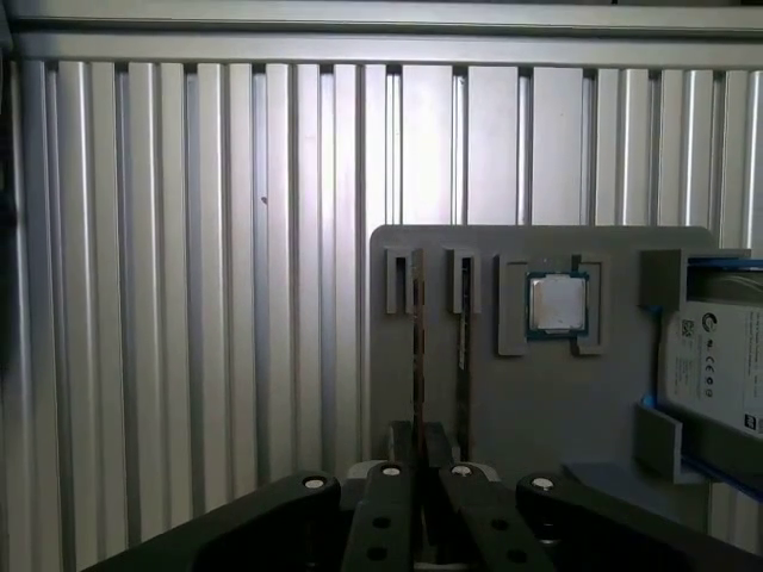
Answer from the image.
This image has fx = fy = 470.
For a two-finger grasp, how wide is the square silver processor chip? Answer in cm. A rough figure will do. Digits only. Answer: 3
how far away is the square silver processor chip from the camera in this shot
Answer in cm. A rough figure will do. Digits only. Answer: 27
